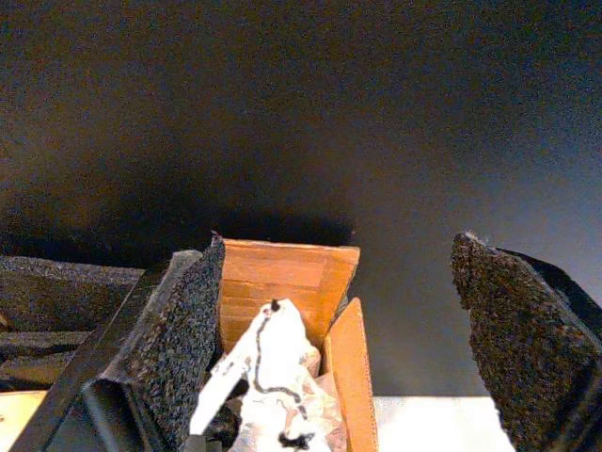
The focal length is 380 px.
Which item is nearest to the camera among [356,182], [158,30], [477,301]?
[477,301]

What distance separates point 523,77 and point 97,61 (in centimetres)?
29.3

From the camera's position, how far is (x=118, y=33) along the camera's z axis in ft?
0.784

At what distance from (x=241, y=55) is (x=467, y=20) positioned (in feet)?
0.473

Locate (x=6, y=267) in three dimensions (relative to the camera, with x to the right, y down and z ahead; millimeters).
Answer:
(-300, 47, 385)

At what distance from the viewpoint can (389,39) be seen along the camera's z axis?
0.244 metres

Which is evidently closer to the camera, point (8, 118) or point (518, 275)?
point (518, 275)

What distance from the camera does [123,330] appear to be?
0.066m

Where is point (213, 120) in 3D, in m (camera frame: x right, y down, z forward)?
(-0.066, -0.076, 0.286)

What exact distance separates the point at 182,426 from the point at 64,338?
447 mm

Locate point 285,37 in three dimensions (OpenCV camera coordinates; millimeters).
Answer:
(-10, -117, 241)

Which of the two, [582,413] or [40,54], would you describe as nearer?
[582,413]

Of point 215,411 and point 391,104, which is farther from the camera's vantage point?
point 215,411

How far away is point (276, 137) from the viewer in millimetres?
299

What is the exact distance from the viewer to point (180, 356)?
0.244 ft

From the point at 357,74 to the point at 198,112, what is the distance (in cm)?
11.8

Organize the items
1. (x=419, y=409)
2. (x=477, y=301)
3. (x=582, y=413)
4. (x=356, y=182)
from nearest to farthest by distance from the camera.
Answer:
(x=582, y=413)
(x=477, y=301)
(x=356, y=182)
(x=419, y=409)

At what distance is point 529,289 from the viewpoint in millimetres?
75

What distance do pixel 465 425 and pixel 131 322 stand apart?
853mm

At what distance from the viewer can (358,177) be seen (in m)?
0.332

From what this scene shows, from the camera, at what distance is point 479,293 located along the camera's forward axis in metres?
0.095

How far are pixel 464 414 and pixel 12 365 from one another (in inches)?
29.88

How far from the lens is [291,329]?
1.384 feet
